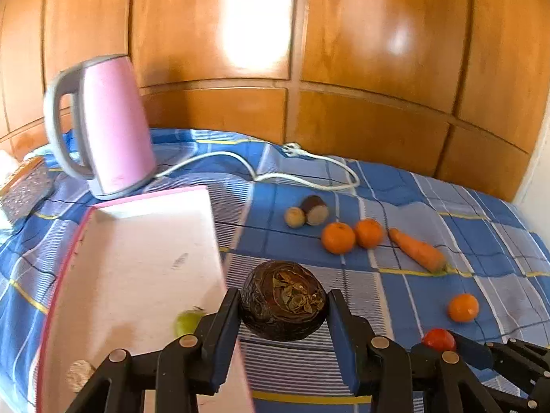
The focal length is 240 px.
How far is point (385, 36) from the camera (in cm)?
33.9
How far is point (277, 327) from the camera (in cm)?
10.2
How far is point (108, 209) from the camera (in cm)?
28.7
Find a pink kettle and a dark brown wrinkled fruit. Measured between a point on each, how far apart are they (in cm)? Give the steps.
Pink kettle: at (110, 127), depth ≈ 27.8 cm
Dark brown wrinkled fruit: at (284, 300), depth ≈ 10.5 cm
Gap across the image ≈ 32.5 cm
Depth gap = 27.8 - 10.5 = 17.3 cm
Straight-line distance = sqrt(gap across the image^2 + depth gap^2) = sqrt(32.5^2 + 17.3^2) = 36.8 cm
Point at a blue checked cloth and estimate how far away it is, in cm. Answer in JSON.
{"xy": [490, 245], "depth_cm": 32.6}
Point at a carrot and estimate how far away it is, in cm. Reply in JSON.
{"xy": [427, 255], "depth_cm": 27.3}
